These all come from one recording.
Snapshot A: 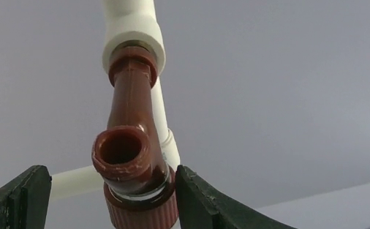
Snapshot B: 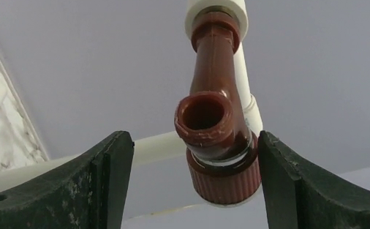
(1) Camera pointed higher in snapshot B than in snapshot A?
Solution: no
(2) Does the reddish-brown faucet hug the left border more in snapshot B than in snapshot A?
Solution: no
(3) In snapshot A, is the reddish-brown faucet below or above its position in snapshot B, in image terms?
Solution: below
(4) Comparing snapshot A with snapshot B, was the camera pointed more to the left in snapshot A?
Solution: no
